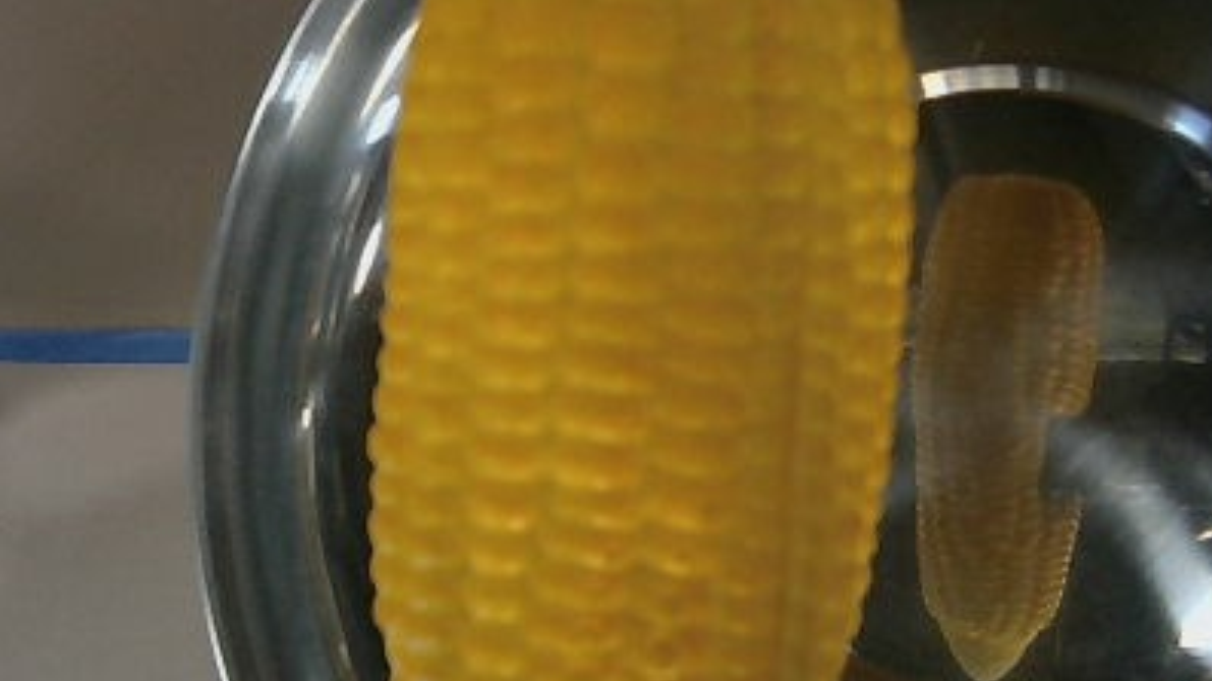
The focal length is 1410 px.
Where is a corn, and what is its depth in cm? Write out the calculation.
Pixel: (648, 190)
Edges: (370, 438), (884, 479)
Apparent size = √((884 − 370)² + (479 − 438)²) = 516 px
Real size ≈ 5.2 cm
Depth = focal length × real size ÷ apparent size = 1410 × 5.2 ÷ 516 = 14.2 cm
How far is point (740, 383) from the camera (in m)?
0.13
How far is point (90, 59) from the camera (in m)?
0.43
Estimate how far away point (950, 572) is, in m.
0.28
